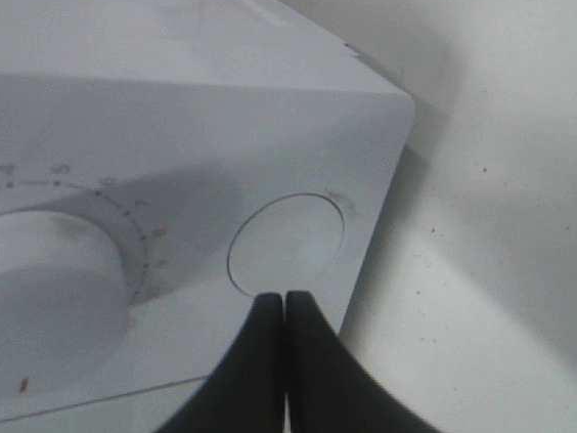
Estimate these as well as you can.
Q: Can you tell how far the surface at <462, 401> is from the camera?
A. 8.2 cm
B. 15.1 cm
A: B
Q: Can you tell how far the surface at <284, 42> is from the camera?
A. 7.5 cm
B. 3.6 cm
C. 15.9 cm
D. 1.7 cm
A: C
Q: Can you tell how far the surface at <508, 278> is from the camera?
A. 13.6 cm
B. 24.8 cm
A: A
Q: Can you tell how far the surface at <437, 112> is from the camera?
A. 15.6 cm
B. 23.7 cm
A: A
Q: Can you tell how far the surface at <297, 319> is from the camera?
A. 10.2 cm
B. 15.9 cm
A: A
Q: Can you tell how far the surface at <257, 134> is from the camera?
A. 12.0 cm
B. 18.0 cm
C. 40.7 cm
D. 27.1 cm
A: A
